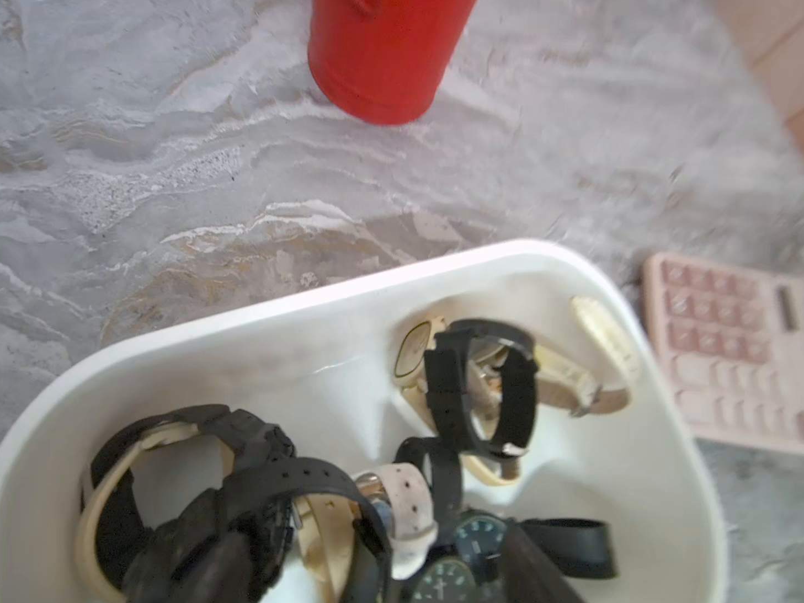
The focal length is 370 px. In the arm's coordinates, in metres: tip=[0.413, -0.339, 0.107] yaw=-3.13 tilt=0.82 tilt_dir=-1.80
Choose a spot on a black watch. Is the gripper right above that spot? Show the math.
Black watch: at (468, 334)
Going straight down, the gripper lands at: (328, 510)
Offset right in the picture ≈ 0.048 m
Offset up in the picture ≈ 0.066 m
Picture right, in the arm's axes = (cos(yaw), sin(yaw)) = (cos(-3.13), sin(-3.13)) = (-1.000, -0.012)
Picture up, in the arm's axes = (-sin(yaw), cos(yaw)) = (0.012, -1.000)
Move = offset right × picture right + offset up × picture up = 0.048 × (-1.000, -0.012) + 0.066 × (0.012, -1.000) = (-0.047, -0.067) m
Goal = tip + move = (0.413, -0.339) + (-0.047, -0.067) = (0.366, -0.406) m
Distance to move = √((-0.047)² + (-0.067)²) = 0.082 m
Lined up (within 0.02 m)? 0.082 ≥ 0.02, so no
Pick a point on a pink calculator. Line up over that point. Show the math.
Pink calculator: at (770, 348)
Going straight down, the gripper lands at: (328, 510)
Offset right in the picture ≈ 0.291 m
Offset up in the picture ≈ 0.087 m
Picture right, in the arm's axes = (cos(yaw), sin(yaw)) = (cos(-3.13), sin(-3.13)) = (-1.000, -0.012)
Picture up, in the arm's axes = (-sin(yaw), cos(yaw)) = (0.012, -1.000)
Move = offset right × picture right + offset up × picture up = 0.291 × (-1.000, -0.012) + 0.087 × (0.012, -1.000) = (-0.290, -0.090) m
Goal = tip + move = (0.413, -0.339) + (-0.290, -0.090) = (0.123, -0.429) m
Distance to move = √((-0.290)² + (-0.090)²) = 0.304 m
Lined up already (within 0.02 m)? 0.304 ≥ 0.02, so no
